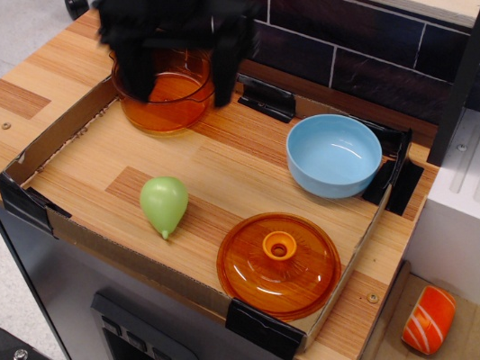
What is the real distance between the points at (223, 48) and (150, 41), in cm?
4.9
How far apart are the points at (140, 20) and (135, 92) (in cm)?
4.6
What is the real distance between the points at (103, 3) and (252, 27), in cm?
9.1
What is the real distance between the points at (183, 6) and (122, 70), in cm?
6.4
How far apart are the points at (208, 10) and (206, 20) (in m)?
0.007
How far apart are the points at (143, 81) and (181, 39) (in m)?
0.047
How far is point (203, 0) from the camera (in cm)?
32.4
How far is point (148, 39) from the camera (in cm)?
33.5
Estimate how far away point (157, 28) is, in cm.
33.8
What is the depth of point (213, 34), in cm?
33.0
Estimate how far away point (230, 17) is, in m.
0.311
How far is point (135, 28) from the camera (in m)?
0.339
